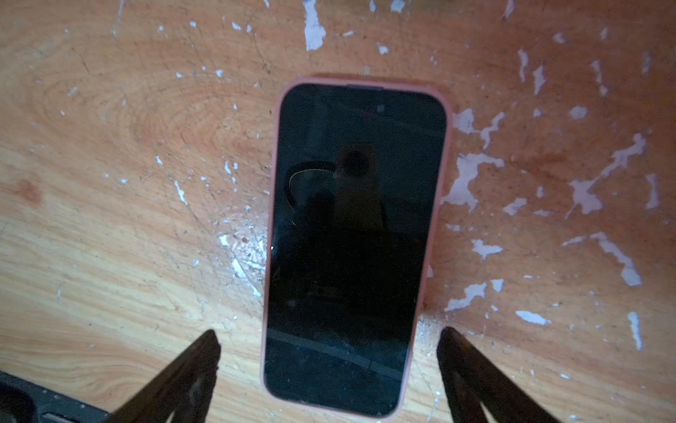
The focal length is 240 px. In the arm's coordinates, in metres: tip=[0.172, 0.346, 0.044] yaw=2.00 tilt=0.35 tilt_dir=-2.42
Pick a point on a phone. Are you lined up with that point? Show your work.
Phone: at (360, 157)
Spot straight below the gripper: (337, 309)
Offset right in the picture: about 0.010 m
Offset up in the picture: about 0.069 m
Picture right, in the arm's axes = (cos(yaw), sin(yaw)) = (cos(2.00), sin(2.00)) = (-0.416, 0.909)
Picture up, in the arm's axes = (-sin(yaw), cos(yaw)) = (-0.909, -0.416)
Move = offset right * picture right + offset up * picture up = 0.010 * (-0.416, 0.909) + 0.069 * (-0.909, -0.416) = (-0.067, -0.020) m
Goal = tip + move = (0.172, 0.346) + (-0.067, -0.020) = (0.105, 0.326) m
Length of the move = sqrt((-0.067)^2 + (-0.020)^2) = 0.070 m
Lined up (within 0.02 m)? 0.070 >= 0.02, so no
